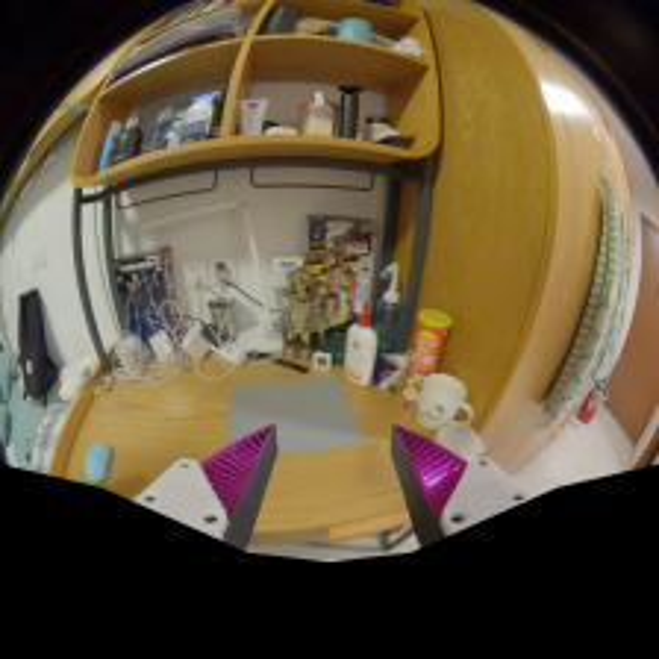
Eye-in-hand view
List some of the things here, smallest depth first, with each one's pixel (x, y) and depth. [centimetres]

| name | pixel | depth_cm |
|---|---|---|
| white mug | [442, 395] | 45.4 |
| red chip can | [433, 328] | 45.9 |
| gray mat | [307, 416] | 51.7 |
| white glue bottle | [360, 354] | 57.3 |
| white power adapter | [160, 342] | 62.6 |
| white power adapter | [195, 345] | 63.5 |
| clear spray bottle | [389, 310] | 67.0 |
| white desk lamp | [263, 336] | 75.9 |

